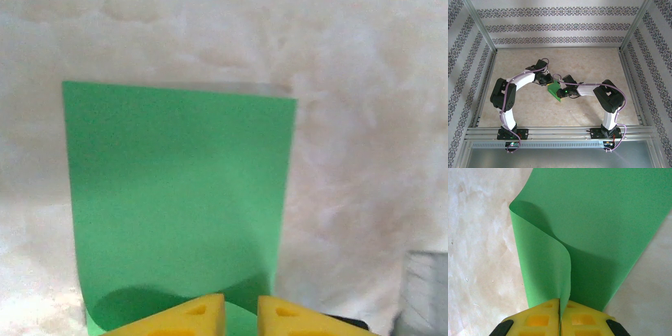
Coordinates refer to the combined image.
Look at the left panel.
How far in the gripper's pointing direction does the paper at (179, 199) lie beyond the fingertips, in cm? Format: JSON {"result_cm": 5.6}
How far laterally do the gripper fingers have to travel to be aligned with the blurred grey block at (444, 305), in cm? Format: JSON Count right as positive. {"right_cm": 6.2}
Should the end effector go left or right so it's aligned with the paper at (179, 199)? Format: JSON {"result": "left"}
